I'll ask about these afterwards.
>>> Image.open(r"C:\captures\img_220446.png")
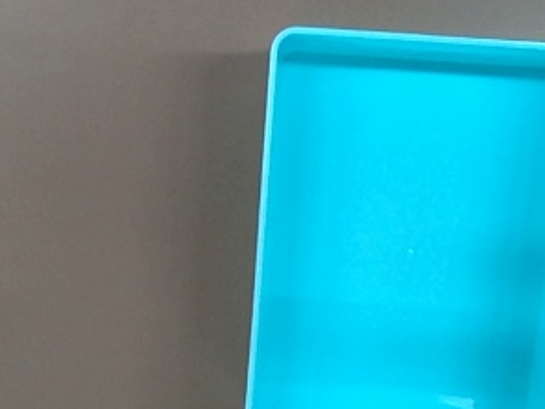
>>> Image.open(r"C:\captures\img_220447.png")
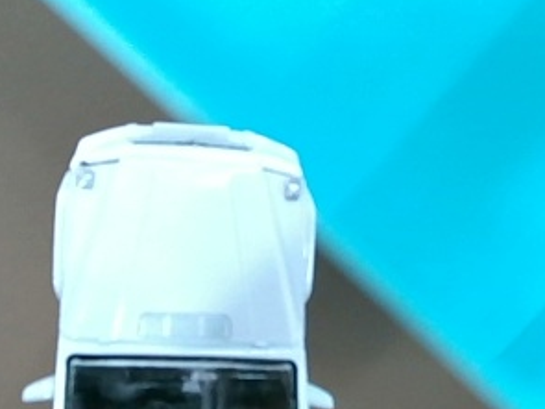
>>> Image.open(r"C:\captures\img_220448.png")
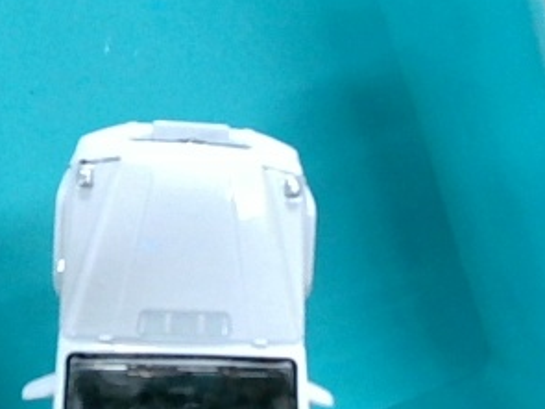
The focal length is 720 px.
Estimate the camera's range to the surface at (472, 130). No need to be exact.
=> 0.23 m.
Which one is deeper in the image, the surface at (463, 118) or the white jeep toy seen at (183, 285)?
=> The surface at (463, 118).
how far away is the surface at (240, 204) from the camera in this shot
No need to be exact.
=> 0.13 m.
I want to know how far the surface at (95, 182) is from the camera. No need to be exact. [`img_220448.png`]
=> 0.13 m.
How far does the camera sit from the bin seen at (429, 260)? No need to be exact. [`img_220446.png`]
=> 0.57 m.
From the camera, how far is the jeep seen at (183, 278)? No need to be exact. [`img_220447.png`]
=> 0.13 m.
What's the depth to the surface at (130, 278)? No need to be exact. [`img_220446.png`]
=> 0.56 m.
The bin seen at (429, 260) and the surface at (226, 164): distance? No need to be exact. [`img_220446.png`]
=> 0.18 m.
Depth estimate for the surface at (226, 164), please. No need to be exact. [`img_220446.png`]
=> 0.55 m.
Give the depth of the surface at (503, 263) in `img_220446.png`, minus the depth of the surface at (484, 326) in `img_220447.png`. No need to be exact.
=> 0.23 m.
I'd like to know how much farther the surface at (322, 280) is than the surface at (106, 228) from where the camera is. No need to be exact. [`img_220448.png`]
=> 0.16 m.
